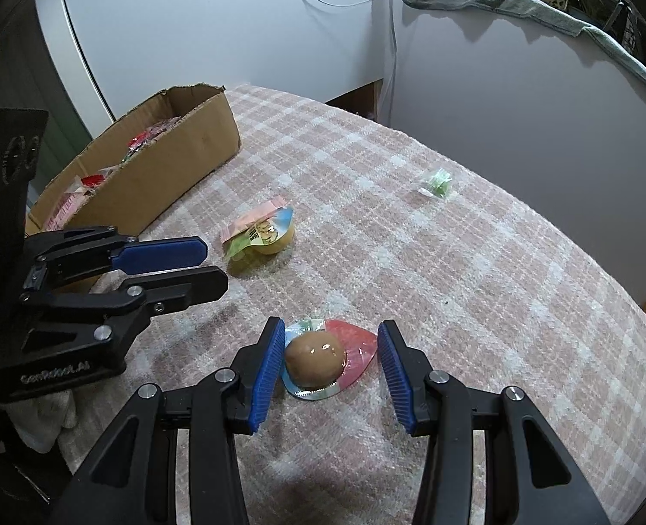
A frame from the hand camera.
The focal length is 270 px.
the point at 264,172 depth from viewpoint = 20.4 centimetres.
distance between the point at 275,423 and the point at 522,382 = 13.0 centimetres.
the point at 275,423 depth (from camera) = 11.0 centimetres.
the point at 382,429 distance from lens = 10.4 centimetres.
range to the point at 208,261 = 16.5 centimetres.
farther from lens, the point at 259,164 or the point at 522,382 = The point at 259,164.
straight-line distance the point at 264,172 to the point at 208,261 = 8.7 centimetres.
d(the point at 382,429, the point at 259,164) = 21.0 centimetres.
